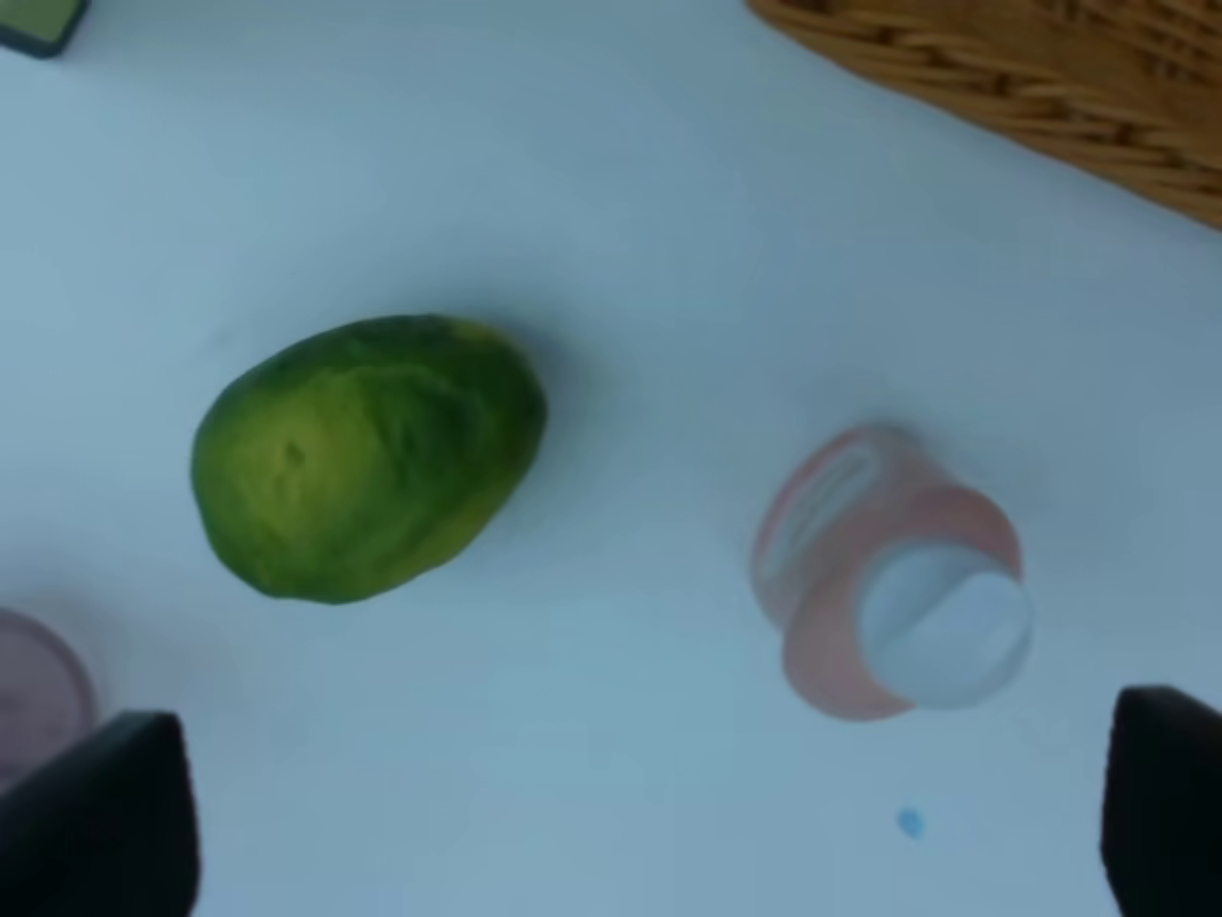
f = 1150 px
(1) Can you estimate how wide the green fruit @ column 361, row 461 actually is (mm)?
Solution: Best guess: 81 millimetres.
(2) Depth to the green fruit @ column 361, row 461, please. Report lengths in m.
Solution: It's 0.247 metres away.
